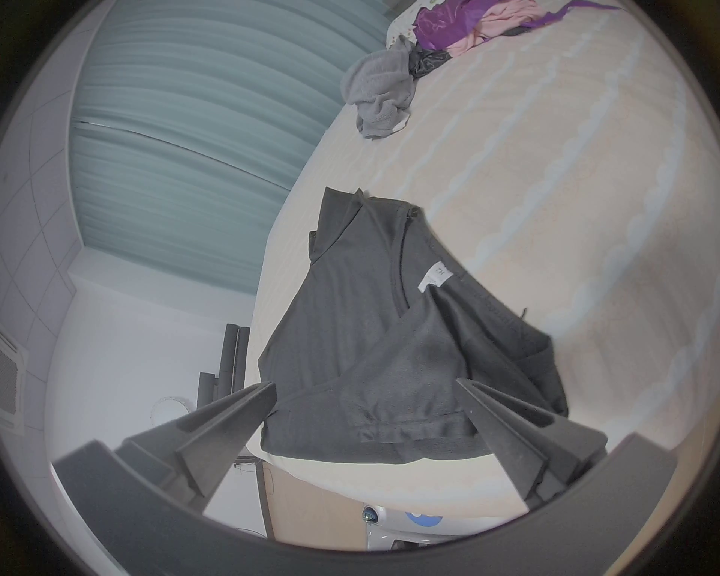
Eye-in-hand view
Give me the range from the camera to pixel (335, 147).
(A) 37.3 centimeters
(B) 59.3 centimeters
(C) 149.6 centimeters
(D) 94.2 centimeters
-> B
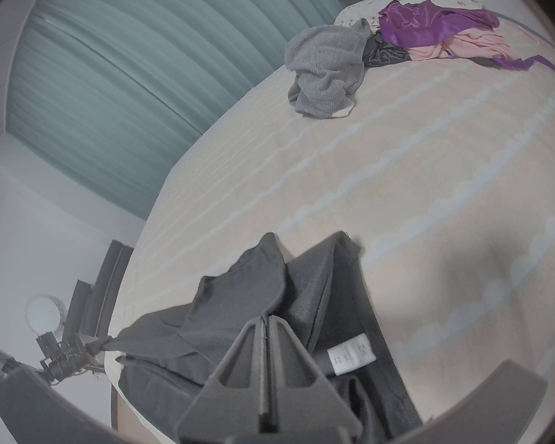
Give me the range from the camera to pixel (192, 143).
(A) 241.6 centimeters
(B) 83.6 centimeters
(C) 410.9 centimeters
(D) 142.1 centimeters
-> D
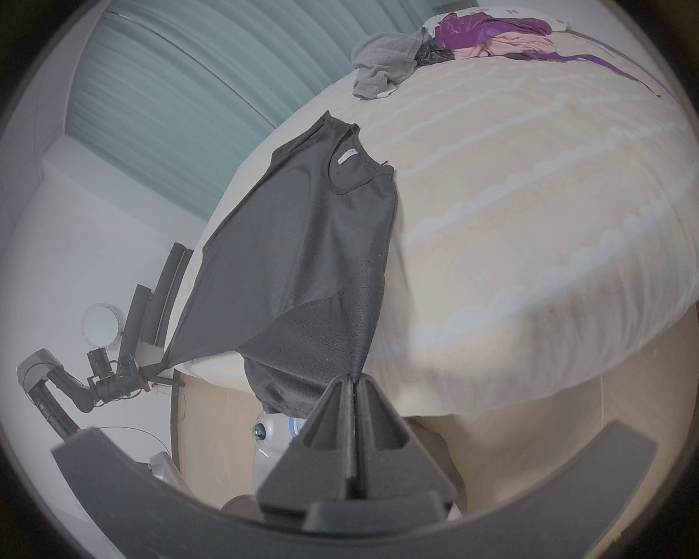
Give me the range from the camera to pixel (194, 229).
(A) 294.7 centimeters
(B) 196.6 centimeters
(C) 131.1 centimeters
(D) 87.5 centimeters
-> B
